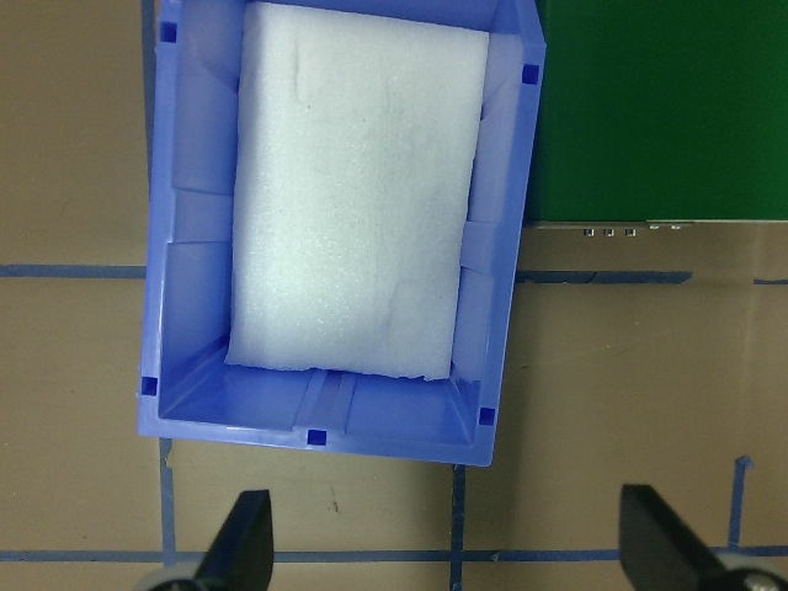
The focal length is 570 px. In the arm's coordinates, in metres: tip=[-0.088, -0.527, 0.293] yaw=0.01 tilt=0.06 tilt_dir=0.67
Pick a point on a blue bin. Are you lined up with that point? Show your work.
Blue bin: pixel (195, 397)
Where the gripper would land: (400, 347)
Gap right in the image ≈ -0.131 m
Gap up in the image ≈ -0.017 m
Image right, in the arm's axes = (cos(yaw), sin(yaw)) = (cos(0.01), sin(0.01)) = (1.000, 0.010)
Image up, in the arm's axes = (-sin(yaw), cos(yaw)) = (-0.010, 1.000)
Move = gap right × image right + gap up × image up = -0.131 × (1.000, 0.010) + (-0.017) × (-0.010, 1.000) = (-0.131, -0.018) m
New position = tip + move = (-0.088, -0.527) + (-0.131, -0.018) = (-0.219, -0.545) m
Distance to move = √((-0.131)² + (-0.018)²) = 0.132 m
Lined up (within 0.02 m)? 0.132 ≥ 0.02, so no
